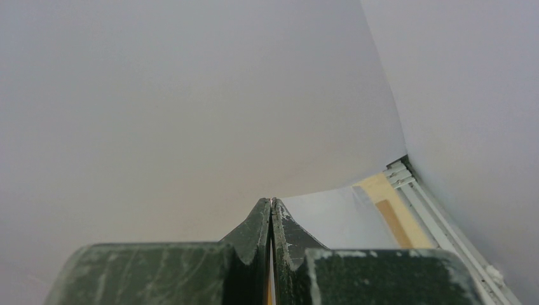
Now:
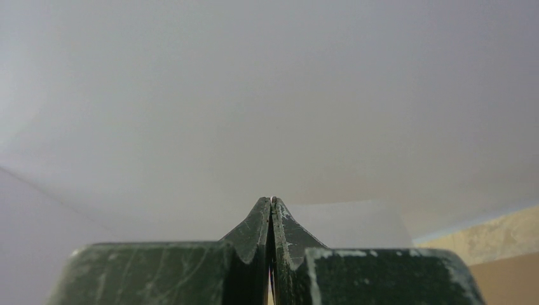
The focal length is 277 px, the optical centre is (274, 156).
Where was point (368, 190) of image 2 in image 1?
[232, 172]
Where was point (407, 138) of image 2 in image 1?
[262, 130]
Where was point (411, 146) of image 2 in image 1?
[265, 136]
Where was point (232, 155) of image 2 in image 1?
[108, 128]
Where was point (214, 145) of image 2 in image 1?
[89, 115]
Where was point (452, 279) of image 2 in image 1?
on the gripper
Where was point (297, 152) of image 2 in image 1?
[173, 131]
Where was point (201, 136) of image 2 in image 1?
[75, 104]
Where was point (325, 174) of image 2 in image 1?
[197, 155]
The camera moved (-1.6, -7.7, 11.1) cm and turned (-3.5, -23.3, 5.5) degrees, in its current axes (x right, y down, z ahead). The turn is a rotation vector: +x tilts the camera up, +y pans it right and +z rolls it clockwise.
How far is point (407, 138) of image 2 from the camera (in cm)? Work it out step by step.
Match in image 1: (262, 130)
Lens distortion: small
Without the rotation = (262, 130) rotated by (3.5, 23.3, -5.5) degrees = (376, 106)
Parallax in y = 106 - 138 = -32 px
Pixels from centre = 106 - 156 = -50 px
Depth = (focal length * move down - pixels from centre * move ahead) / parallax = (277 * (-7.7) - (-50) * 11.1) / (-32) = (-2132.9 - (-555)) / (-32) = -1577.9 / (-32) = 49.3 cm
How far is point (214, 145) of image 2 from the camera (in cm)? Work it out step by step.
Match in image 1: (89, 115)
Lens distortion: small
Without the rotation = (89, 115) rotated by (3.5, 23.3, -5.5) degrees = (219, 116)
Parallax in y = 116 - 145 = -29 px
Pixels from centre = 116 - 156 = -40 px
Depth = (focal length * move down - pixels from centre * move ahead) / parallax = (277 * (-7.7) - (-40) * 11.1) / (-29) = (-2132.9 - (-444)) / (-29) = -1688.9 / (-29) = 58.2 cm
